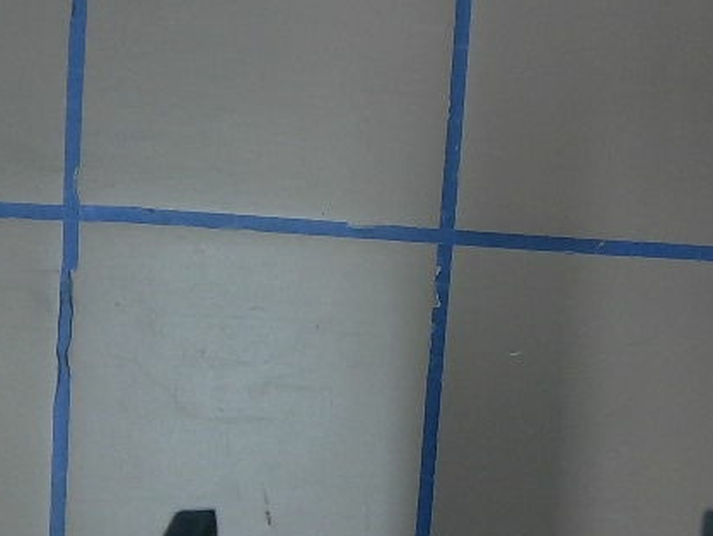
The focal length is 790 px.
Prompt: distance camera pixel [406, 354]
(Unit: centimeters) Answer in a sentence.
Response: In camera coordinates, pixel [406, 354] has a depth of 51.9 cm.

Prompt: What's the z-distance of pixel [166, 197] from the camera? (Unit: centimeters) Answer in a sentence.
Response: Relative to the camera, pixel [166, 197] sits at a depth of 51.0 cm.

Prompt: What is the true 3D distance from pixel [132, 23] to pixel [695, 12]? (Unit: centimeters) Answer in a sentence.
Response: From pixel [132, 23] to pixel [695, 12] it is 35.6 cm.

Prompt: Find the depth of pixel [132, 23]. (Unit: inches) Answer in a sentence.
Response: From the lens, pixel [132, 23] is about 19.6 in away.

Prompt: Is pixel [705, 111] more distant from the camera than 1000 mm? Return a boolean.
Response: False

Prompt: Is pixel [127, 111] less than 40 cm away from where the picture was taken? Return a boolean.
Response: False

